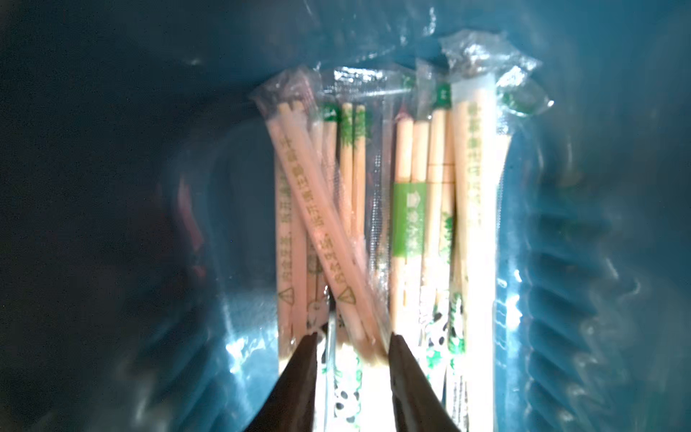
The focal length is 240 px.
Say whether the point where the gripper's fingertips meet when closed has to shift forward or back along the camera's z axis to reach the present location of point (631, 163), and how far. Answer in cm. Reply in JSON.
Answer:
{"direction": "back", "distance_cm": 2.5}

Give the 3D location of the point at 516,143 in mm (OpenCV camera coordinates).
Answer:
(65, -24, 94)

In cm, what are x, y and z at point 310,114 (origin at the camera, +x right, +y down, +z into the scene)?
(-1.3, -2.9, 8.1)

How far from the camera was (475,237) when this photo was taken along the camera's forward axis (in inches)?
3.46

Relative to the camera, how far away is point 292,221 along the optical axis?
8.7 cm

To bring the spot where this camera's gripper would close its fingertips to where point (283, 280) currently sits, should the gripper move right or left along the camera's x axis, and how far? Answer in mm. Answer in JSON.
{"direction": "left", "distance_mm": 24}

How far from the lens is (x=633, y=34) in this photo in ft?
0.180

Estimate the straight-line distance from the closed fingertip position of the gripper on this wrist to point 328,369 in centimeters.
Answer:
1.6

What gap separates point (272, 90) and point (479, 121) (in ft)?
0.227

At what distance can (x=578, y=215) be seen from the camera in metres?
0.088

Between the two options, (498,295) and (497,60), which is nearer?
(497,60)

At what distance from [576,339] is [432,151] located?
0.305ft

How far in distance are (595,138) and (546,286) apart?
0.059m

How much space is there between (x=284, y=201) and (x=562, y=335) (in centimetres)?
12.6

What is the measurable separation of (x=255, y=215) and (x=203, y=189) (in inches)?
0.83

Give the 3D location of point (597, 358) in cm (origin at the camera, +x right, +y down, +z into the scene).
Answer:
(9.4, 5.3, 9.1)

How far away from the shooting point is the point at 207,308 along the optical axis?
0.319ft

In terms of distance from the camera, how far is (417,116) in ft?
0.270

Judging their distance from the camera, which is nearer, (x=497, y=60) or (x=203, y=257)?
(x=497, y=60)

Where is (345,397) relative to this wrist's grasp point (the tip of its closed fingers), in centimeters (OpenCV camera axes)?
(-0.2, 2.3, 0.6)

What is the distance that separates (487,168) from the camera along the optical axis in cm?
8.1

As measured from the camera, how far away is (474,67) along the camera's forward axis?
0.242 feet

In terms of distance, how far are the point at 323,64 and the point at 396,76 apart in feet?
0.084

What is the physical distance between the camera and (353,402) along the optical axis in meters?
0.101
